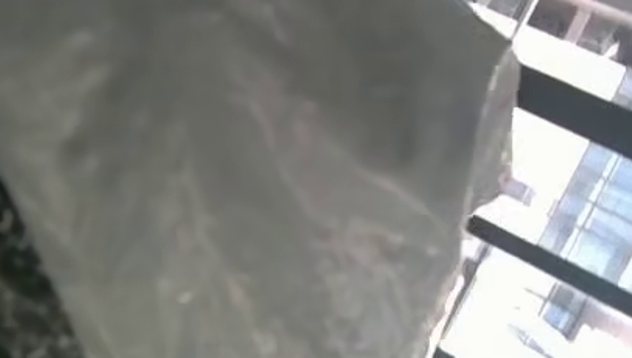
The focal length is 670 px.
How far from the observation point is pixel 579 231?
2.937m

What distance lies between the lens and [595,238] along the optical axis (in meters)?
2.919

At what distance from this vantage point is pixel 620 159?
292.7 cm

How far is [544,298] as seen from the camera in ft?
9.637

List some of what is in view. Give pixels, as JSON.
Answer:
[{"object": "package", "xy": [168, 100]}]

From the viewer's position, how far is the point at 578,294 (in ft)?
9.526
